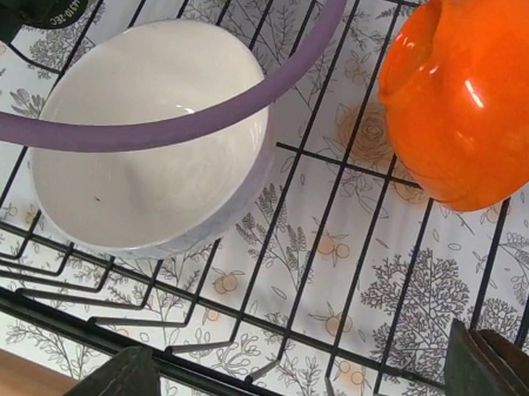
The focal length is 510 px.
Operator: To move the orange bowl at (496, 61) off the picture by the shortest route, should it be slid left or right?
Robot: Right
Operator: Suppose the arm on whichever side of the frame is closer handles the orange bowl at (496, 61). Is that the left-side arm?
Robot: No
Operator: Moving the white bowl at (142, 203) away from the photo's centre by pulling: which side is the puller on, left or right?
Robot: Left
